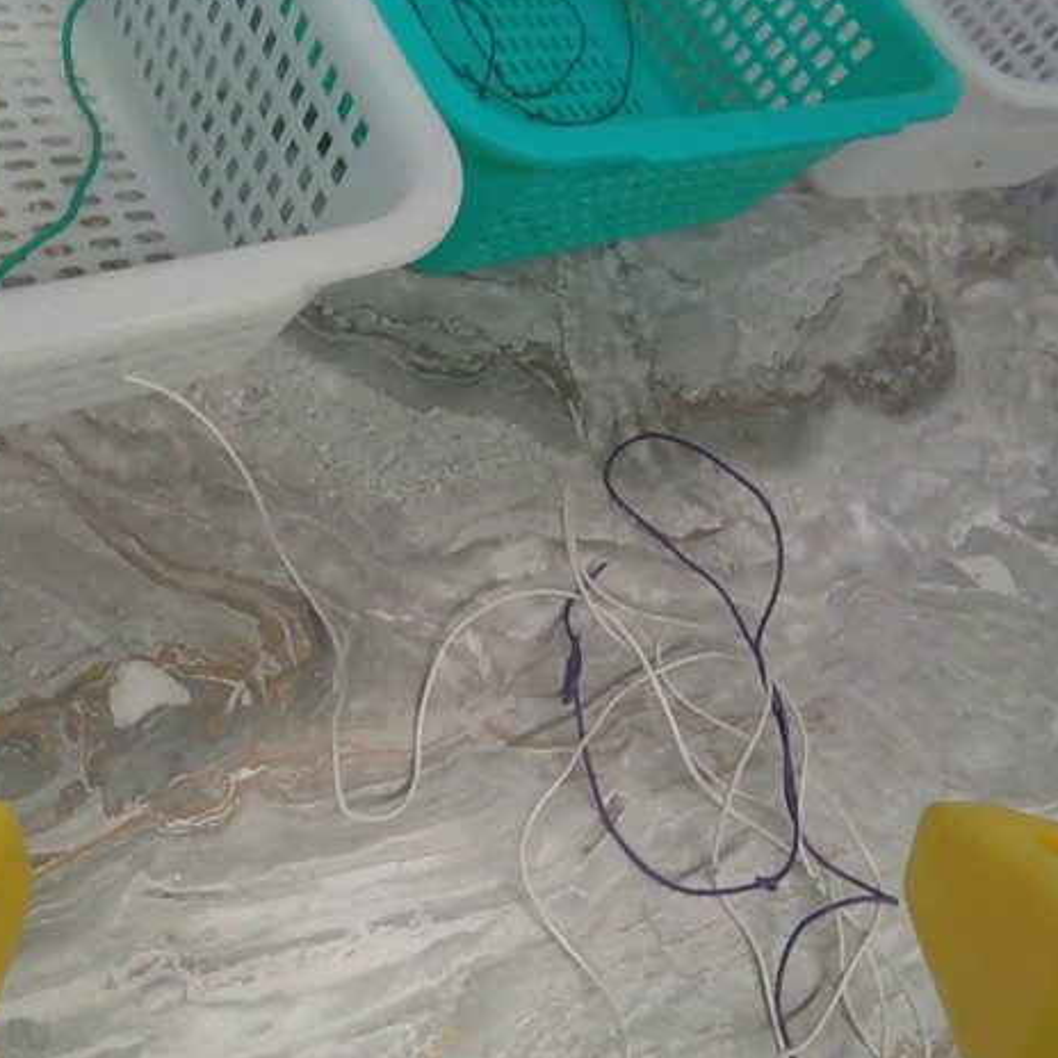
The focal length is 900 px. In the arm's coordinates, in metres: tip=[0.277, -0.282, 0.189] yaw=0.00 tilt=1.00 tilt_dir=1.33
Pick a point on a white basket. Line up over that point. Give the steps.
White basket: pixel (283, 261)
Spot straight below the gripper: (235, 947)
Gap right in the image ≈ -0.021 m (measured parallel to the ground, though from here the point appears right of the landing spot)
Gap up in the image ≈ 0.135 m
Image right, in the arm's axes = (cos(yaw), sin(yaw)) = (cos(0.00), sin(0.00)) = (1.000, 0.000)
Image up, in the arm's axes = (-sin(yaw), cos(yaw)) = (0.000, 1.000)
Move = gap right · image right + gap up · image up = -0.021 · (1.000, 0.000) + 0.135 · (0.000, 1.000) = (-0.021, 0.135) m
New position = tip + move = (0.277, -0.282) + (-0.021, 0.135) = (0.256, -0.147) m
Distance to move = √((-0.021)² + 0.135²) = 0.137 m
Already lined up (within 0.02 m)? 0.137 ≥ 0.02, so no
